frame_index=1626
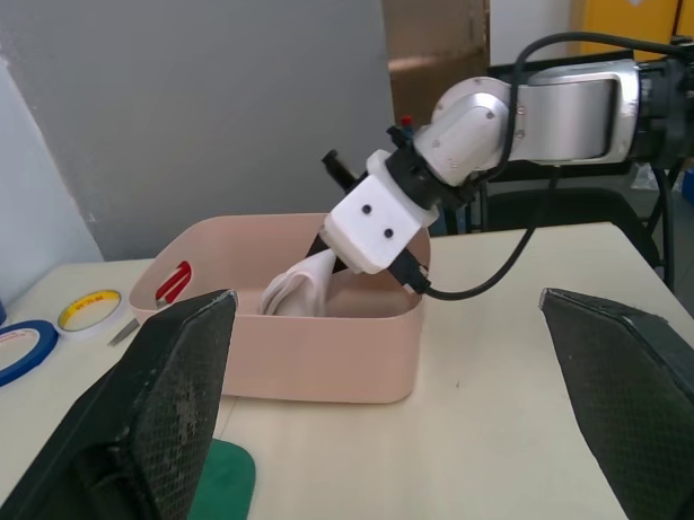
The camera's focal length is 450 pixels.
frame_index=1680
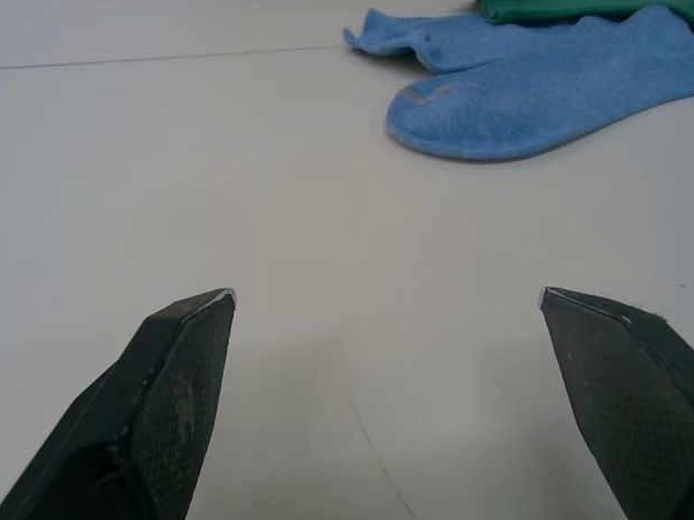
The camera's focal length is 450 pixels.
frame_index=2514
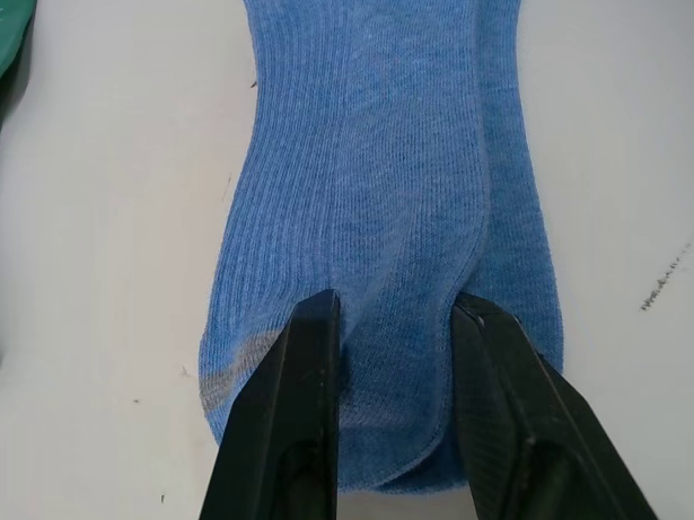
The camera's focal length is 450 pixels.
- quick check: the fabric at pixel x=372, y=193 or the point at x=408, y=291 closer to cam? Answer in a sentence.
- The point at x=408, y=291 is closer.
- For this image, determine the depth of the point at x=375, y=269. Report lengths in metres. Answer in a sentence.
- The point at x=375, y=269 sits about 0.103 m away.
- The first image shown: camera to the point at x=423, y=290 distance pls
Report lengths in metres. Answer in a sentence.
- Its depth is about 0.284 m.
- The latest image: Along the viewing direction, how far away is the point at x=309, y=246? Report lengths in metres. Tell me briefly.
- About 0.115 m from the camera.
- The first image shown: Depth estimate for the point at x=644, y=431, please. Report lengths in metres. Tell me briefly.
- Somewhere near 0.067 m.
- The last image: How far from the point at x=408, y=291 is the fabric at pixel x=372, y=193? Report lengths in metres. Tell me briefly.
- About 0.033 m apart.
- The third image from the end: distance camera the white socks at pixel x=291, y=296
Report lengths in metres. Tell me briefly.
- Maybe 0.361 m.
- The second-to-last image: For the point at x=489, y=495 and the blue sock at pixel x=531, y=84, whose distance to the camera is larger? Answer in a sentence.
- That's the blue sock at pixel x=531, y=84.
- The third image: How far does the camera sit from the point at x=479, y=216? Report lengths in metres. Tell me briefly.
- About 0.102 m from the camera.
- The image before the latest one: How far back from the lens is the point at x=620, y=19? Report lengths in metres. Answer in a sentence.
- The depth is 0.294 m.
